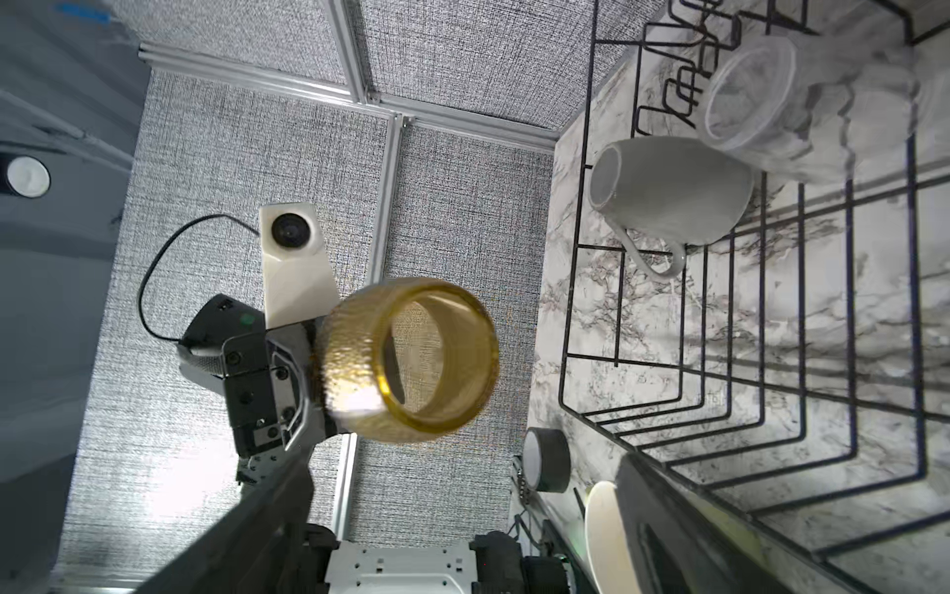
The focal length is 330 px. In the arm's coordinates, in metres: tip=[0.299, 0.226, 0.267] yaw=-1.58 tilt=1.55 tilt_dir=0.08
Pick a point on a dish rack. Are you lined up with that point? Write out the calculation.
Dish rack: at (763, 386)
Spot straight below the gripper: right of the picture
Offset right in the picture ≈ -0.056 m
Offset up in the picture ≈ 0.130 m
Picture right, in the arm's axes = (cos(yaw), sin(yaw)) = (cos(-1.58), sin(-1.58)) = (-0.009, -1.000)
Picture up, in the arm's axes = (-sin(yaw), cos(yaw)) = (1.000, -0.009)
Move = offset right * picture right + offset up * picture up = -0.056 * (-0.009, -1.000) + 0.130 * (1.000, -0.009) = (0.131, 0.055) m
Target = tip + move = (0.299, 0.226) + (0.131, 0.055) = (0.430, 0.281) m
Distance to move = sqrt(0.131^2 + 0.055^2) = 0.142 m
Lined up (within 0.02 m)? 0.142 >= 0.02, so no
